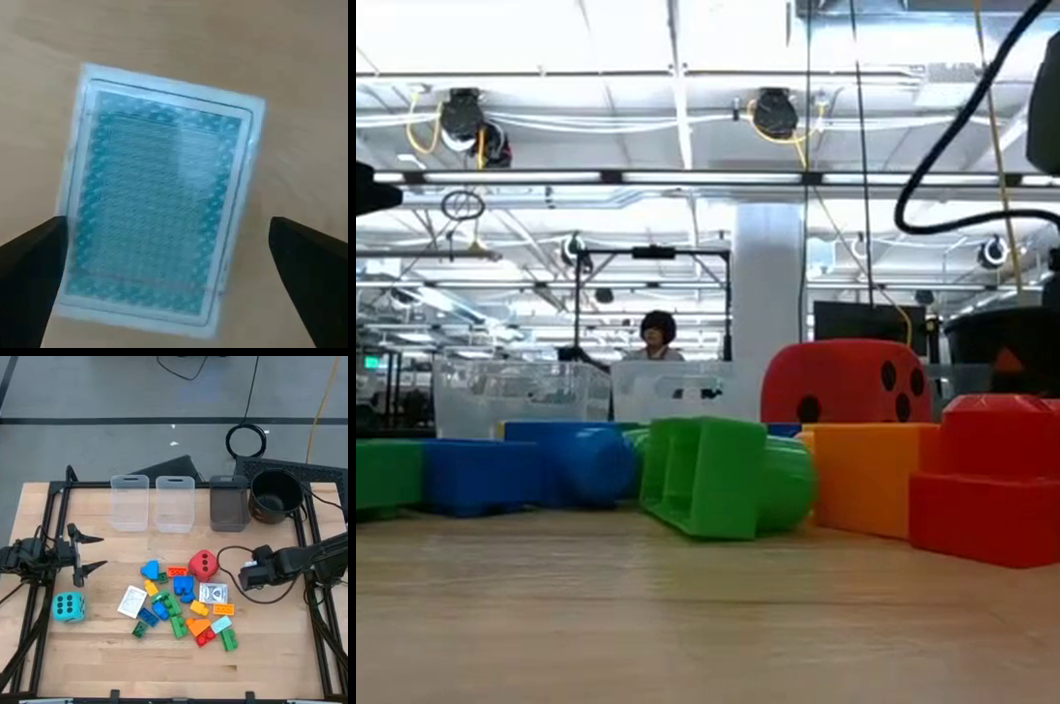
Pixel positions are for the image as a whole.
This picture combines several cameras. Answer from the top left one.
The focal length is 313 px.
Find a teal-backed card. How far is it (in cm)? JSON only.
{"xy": [161, 193], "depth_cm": 11.4}
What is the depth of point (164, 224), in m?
0.115
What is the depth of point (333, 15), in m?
0.126
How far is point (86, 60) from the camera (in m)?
0.125
